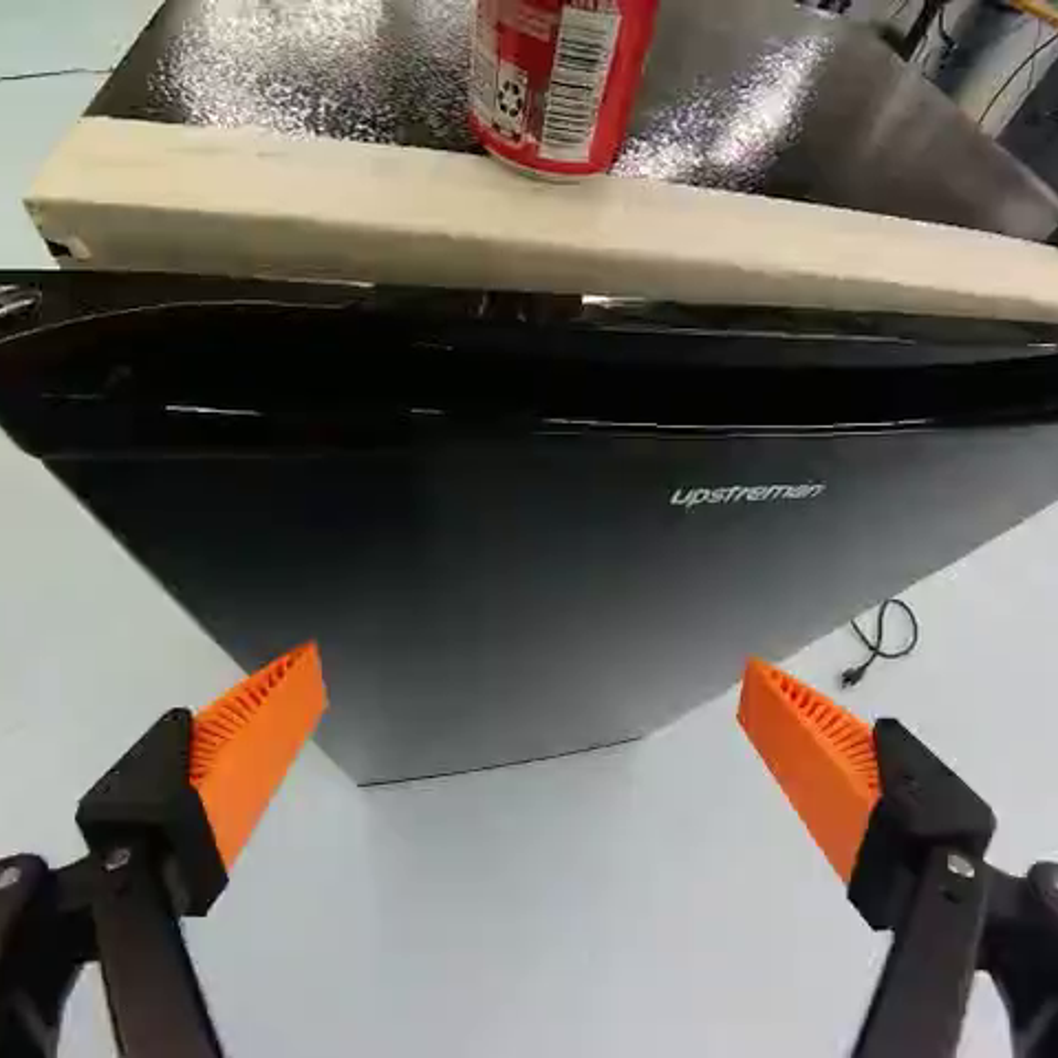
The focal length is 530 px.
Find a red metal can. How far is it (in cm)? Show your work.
Pixel: (558, 76)
Edge pixels: (472, 89), (635, 89)
Apparent size = 635 - 472 = 163 px
Physical size ≈ 5.4 cm
Distance from the camera = focal length × physical size / apparent size = 530 × 5.4 / 163 = 17.6 cm
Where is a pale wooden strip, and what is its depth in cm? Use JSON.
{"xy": [320, 210], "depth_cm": 15.9}
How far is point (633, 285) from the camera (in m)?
0.184
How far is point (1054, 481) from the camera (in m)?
0.276
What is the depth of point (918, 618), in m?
1.168
